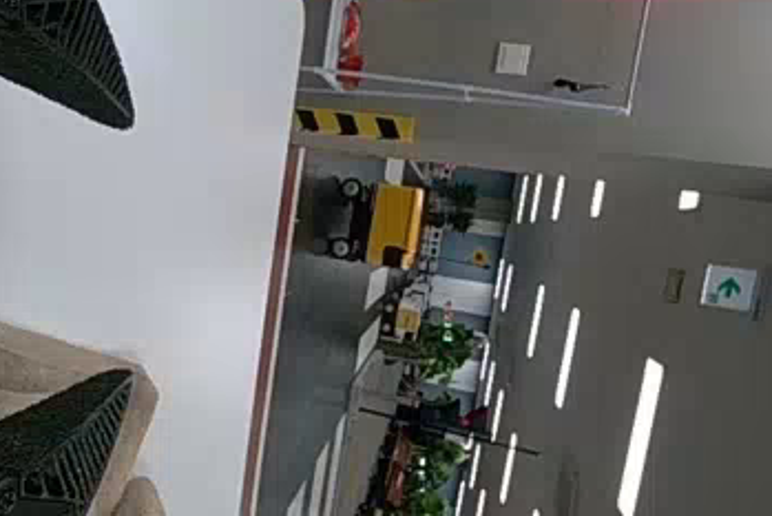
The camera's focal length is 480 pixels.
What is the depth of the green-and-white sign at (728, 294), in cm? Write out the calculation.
Real size: about 21.7 cm
Endpoints: (726, 309), (732, 270)
Size in the image = sqrt((732 - 726)^2 + (309 - 270)^2) = 39 px
Distance from the camera = focal length * real size / size in the image = 480 * 21.7 / 39 = 267.1 cm
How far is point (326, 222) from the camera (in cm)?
408.7
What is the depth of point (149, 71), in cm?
39.9
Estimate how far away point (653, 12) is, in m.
1.852
